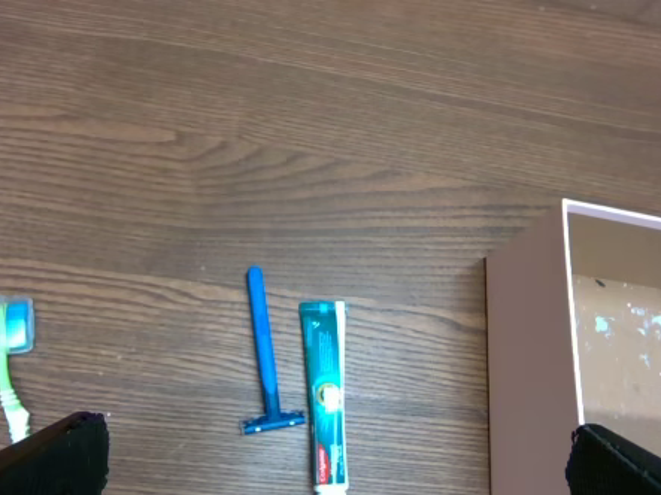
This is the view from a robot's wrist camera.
Q1. To tow the blue plastic razor located at (257,336) over to the green-handled toothbrush located at (11,401), which way should the robot drag it, left or right? Format: JSON
A1. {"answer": "left"}

Q2. If the blue plastic razor located at (257,336) slides left in the image, does the sideways gap between it and the green-handled toothbrush located at (11,401) get smaller? Format: JSON
A2. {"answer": "yes"}

